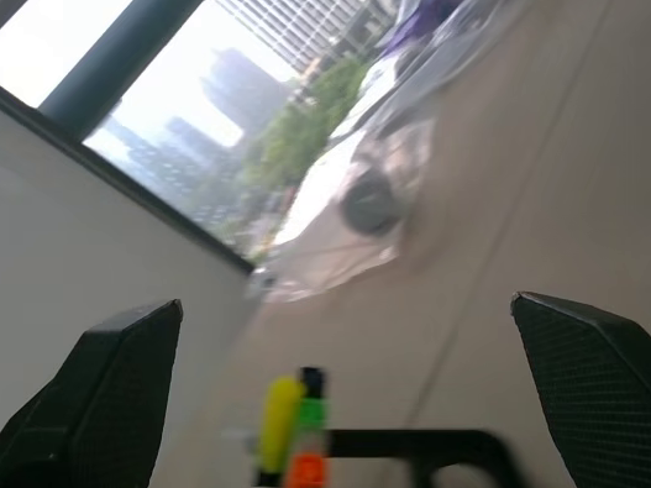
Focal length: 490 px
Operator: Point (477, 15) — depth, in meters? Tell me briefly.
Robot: About 0.443m.
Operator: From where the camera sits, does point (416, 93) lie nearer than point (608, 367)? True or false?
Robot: False
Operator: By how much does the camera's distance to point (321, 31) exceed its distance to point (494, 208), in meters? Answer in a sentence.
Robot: Point (321, 31) sits 0.891m further back.
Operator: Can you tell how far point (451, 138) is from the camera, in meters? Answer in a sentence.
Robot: I'd say 0.397m.
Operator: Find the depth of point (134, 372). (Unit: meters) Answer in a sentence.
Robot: I'd say 0.073m.
